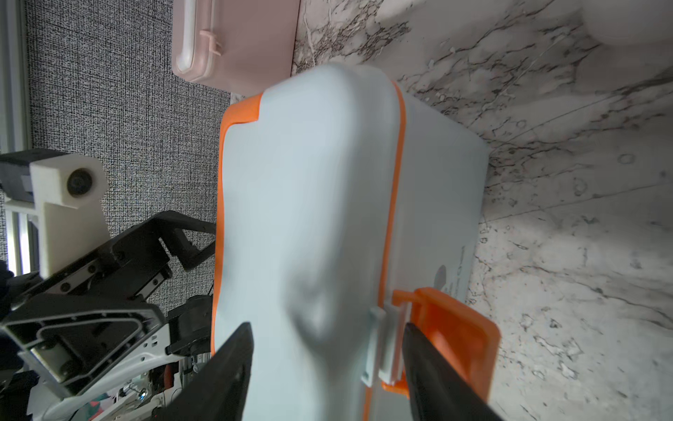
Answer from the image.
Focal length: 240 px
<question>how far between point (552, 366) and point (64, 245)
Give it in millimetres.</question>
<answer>The distance is about 352 mm.</answer>
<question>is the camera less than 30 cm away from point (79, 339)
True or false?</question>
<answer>true</answer>
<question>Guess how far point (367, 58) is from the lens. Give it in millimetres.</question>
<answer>Approximately 276 mm.</answer>
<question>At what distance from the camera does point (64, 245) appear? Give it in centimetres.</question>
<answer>Close to 17.6 cm.</answer>
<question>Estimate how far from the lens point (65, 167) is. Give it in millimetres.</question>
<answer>Looks like 160 mm.</answer>
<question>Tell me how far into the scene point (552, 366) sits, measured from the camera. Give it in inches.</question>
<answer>The depth is 6.1 in.</answer>
